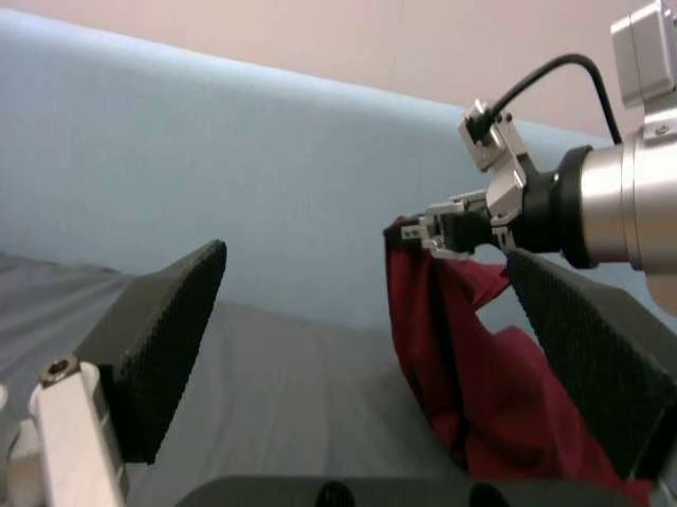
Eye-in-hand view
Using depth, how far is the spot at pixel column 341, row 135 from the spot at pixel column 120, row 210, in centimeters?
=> 47.3 centimeters
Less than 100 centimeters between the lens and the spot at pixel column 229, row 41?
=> yes
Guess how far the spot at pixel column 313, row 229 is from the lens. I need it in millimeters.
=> 721 millimeters
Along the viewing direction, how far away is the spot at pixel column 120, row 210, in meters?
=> 0.706 meters
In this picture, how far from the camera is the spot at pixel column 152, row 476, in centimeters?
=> 33.2 centimeters
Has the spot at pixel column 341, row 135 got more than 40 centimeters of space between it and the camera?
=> yes
